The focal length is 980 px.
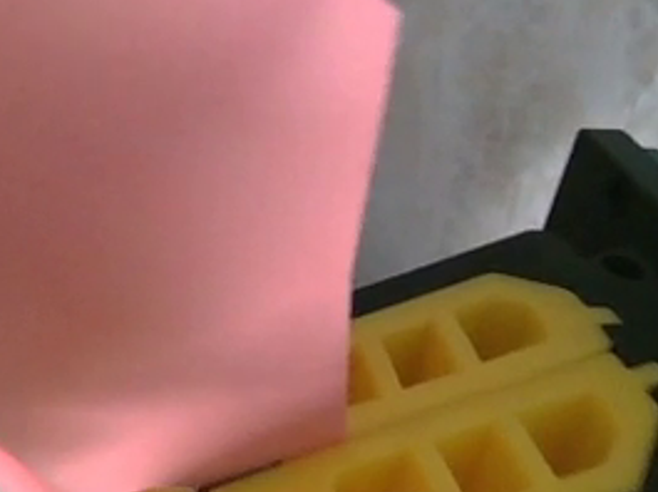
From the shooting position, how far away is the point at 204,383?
11.9cm

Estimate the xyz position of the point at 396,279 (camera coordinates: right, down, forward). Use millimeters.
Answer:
(10, 5, 142)

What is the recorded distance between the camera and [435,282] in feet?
0.462

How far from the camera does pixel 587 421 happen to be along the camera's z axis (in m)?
0.122

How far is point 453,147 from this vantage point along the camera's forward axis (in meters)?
0.200

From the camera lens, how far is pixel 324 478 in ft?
0.387

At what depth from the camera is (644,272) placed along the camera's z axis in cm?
14.3

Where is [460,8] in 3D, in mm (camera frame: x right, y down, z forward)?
(26, -47, 192)

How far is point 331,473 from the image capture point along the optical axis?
0.118 metres

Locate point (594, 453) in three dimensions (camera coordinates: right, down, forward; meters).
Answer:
(0.032, 0.025, 0.120)

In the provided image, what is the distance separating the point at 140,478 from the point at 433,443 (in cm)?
3.6

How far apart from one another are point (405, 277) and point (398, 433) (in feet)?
0.090

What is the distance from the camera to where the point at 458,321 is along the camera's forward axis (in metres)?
0.135

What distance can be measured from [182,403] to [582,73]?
0.185 metres

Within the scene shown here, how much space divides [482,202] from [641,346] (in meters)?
0.096

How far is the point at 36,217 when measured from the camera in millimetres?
102

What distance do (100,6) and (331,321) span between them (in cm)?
4.7
